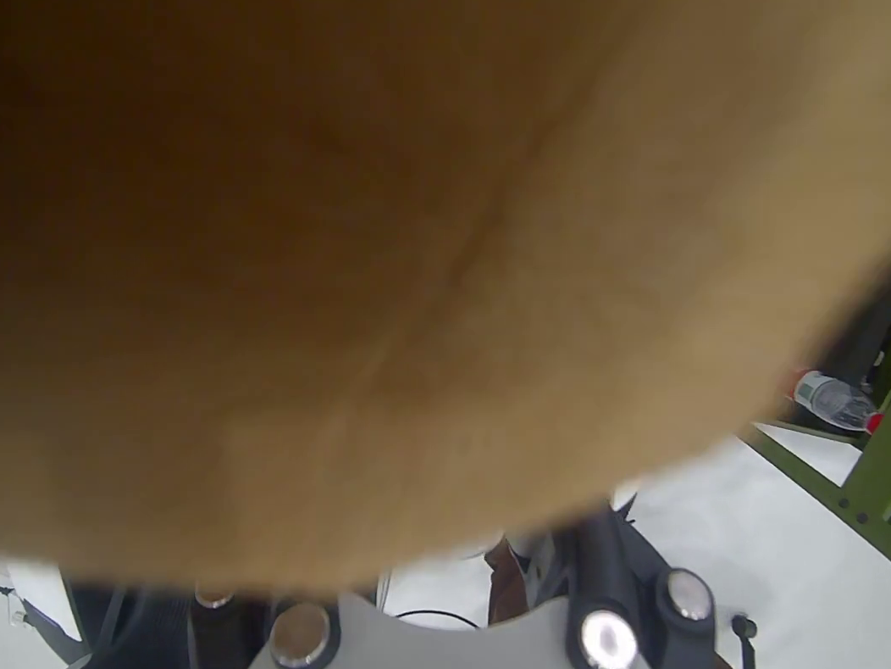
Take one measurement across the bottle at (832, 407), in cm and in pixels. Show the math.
Actual span ≈ 6.7 cm
Edge pixels: (825, 421), (846, 383)
Span in the image = √((846 - 825)² + (421 - 383)²) = 43 px
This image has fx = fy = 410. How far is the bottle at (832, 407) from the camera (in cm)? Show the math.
Depth = focal length · actual span / span in the image = 410 · 6.7 / 43 = 63.9 cm
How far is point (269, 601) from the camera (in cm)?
6.6
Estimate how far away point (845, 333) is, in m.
0.701
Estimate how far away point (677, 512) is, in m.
0.953
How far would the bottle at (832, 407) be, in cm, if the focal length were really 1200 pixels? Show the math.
Depth = focal length · actual span / span in the image = 1200 · 6.7 / 43 = 187.0 cm
